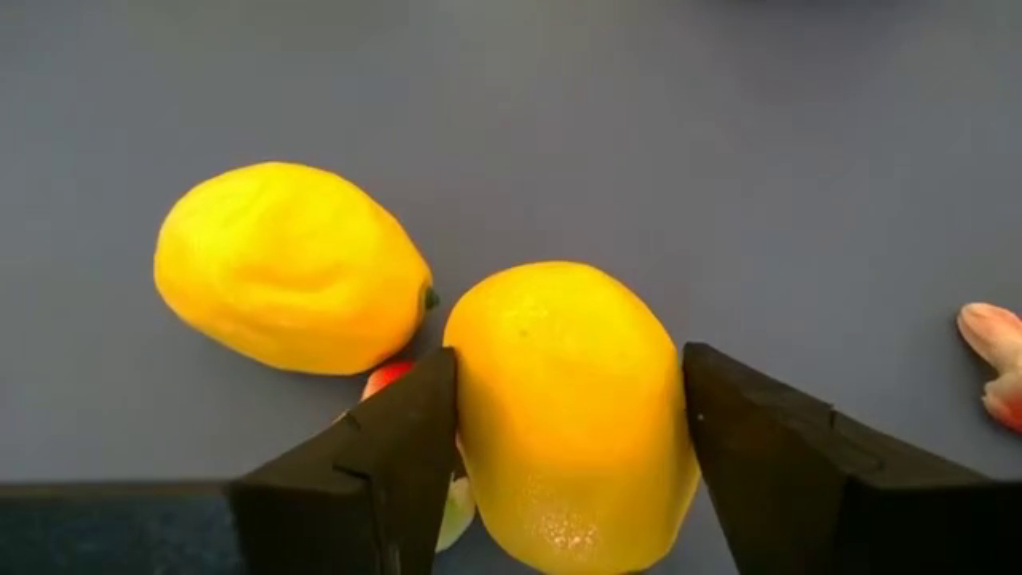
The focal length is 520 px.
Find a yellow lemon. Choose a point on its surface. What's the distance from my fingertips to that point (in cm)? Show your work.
Where the fingertips would meet: pixel (560, 375), depth ≈ 10.9 cm
Yellow lemon: pixel (293, 270), depth ≈ 10.8 cm
Ahead = object depth − fingertip depth = 10.8 − 10.9 = -0.1 cm
Right of the fingertips ≈ -5.6 cm
Down from the fingertips ≈ -2.2 cm
Straight-line distance = √(ahead² + right² + down²) = √((-0.1)² + (-5.6)² + (-2.2)²) = 6.0 cm
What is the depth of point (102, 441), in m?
0.13
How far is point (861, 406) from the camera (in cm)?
13.1
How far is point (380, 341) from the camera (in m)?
0.12
